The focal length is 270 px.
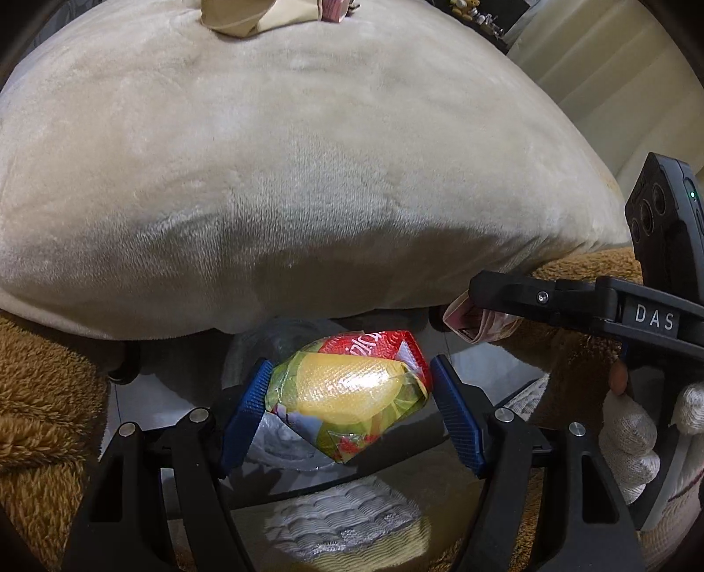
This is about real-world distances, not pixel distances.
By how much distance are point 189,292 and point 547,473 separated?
0.181 metres

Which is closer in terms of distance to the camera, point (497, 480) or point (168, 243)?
point (497, 480)

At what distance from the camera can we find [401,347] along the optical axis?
113 millimetres

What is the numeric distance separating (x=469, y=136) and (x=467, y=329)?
139 millimetres

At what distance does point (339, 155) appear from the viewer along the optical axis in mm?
121

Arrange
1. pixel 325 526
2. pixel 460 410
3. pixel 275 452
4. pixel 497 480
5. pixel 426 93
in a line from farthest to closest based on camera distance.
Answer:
pixel 275 452, pixel 325 526, pixel 426 93, pixel 460 410, pixel 497 480

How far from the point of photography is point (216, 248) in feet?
0.372

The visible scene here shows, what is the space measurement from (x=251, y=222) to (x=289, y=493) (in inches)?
20.95

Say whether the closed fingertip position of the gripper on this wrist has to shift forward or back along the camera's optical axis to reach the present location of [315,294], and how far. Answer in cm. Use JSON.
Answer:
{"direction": "forward", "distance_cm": 5.8}

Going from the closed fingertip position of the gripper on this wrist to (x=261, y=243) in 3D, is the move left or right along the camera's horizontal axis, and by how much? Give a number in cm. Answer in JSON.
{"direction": "left", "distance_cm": 4.4}

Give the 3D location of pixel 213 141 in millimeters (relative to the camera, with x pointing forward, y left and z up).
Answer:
(96, 63, 68)

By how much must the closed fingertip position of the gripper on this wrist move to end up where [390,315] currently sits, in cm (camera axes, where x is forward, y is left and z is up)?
(50.2, -8.5, -1.6)

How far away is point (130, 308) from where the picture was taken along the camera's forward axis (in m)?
0.122

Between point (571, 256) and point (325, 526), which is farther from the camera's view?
point (571, 256)

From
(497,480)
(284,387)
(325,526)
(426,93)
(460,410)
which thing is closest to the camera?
(497,480)

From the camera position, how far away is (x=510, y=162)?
0.179 m

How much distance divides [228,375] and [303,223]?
0.311m

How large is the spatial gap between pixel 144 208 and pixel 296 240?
7.5cm

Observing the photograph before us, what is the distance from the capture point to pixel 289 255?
0.134 m

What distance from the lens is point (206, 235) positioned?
106 millimetres

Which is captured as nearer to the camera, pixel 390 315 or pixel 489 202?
pixel 489 202

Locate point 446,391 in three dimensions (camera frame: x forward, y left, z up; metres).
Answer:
(0.094, -0.035, -0.037)

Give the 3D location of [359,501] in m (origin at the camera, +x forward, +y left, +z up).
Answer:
(0.317, -0.009, -0.307)

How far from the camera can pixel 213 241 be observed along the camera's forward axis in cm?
11.0

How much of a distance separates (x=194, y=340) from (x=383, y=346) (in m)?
0.480

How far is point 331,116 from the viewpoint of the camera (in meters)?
0.122

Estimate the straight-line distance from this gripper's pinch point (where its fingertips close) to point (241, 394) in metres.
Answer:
0.059
